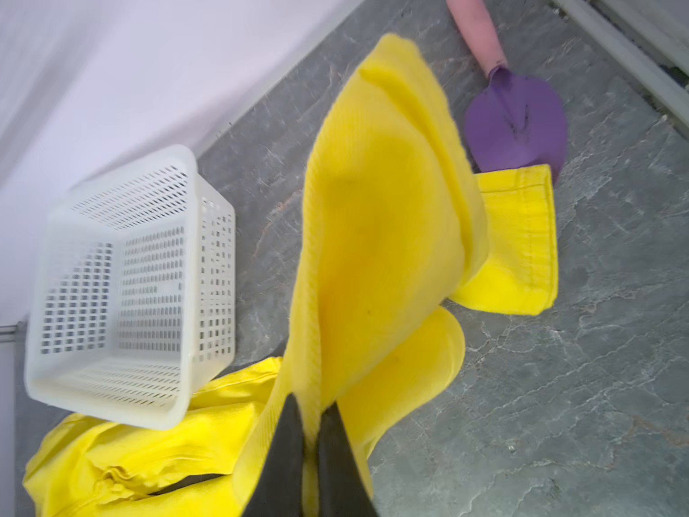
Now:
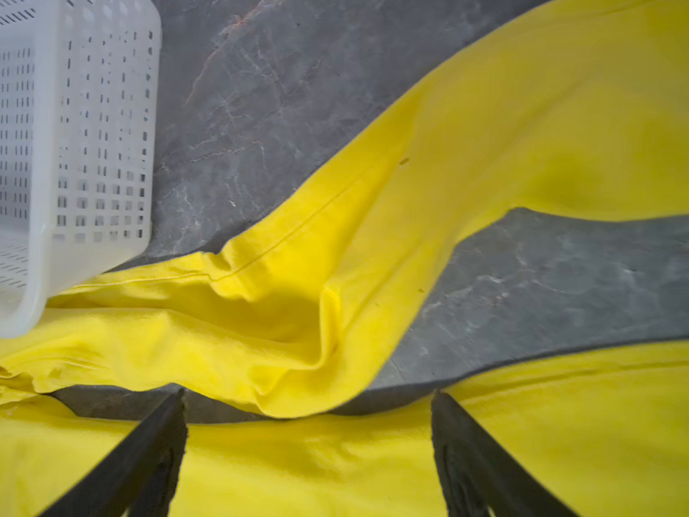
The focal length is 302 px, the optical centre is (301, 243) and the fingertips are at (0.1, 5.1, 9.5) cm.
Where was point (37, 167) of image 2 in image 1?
[188, 316]
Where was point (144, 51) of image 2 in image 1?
[227, 228]
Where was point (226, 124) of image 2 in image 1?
[280, 267]
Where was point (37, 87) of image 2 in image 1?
[186, 265]
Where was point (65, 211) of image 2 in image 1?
[202, 341]
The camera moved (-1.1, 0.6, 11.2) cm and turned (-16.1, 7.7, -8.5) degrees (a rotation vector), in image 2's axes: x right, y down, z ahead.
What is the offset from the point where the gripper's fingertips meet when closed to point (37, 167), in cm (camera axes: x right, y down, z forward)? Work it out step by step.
In image 1: (188, 316)
Lens distortion: small
With the camera's turn undone = (188, 316) rotated by (16.1, -7.7, 8.5) degrees = (138, 211)
Parallax in x = 138 - 37 = 101 px
Pixels from centre = 138 - 301 = -163 px
Depth = (focal length * move right - pixels from centre * move ahead) / parallax = (302 * (-1.1) - (-163) * 11.2) / 101 = (-332.2 - (-1825.6)) / 101 = 1493.4 / 101 = 14.8 cm
Right of the camera ~ -13.0 cm
Down from the camera ~ -3.5 cm
Offset = (right, down, depth) - fingertips = (-13.0, -3.5, 14.8) - (0.1, 5.1, 9.5) = (-13.1, -8.6, 5.3) cm
Between the fingers? no
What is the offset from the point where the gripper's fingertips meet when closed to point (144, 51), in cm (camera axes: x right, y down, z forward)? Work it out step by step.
In image 1: (227, 228)
Lens distortion: small, but non-square pixels can throw off triangulation
Depth ~ 23.4 cm
Right of the camera ~ -12.2 cm
Down from the camera ~ -13.9 cm
Offset = (right, down, depth) - fingertips = (-12.2, -13.9, 23.4) - (0.1, 5.1, 9.5) = (-12.3, -19.0, 13.9) cm
Between the fingers? no
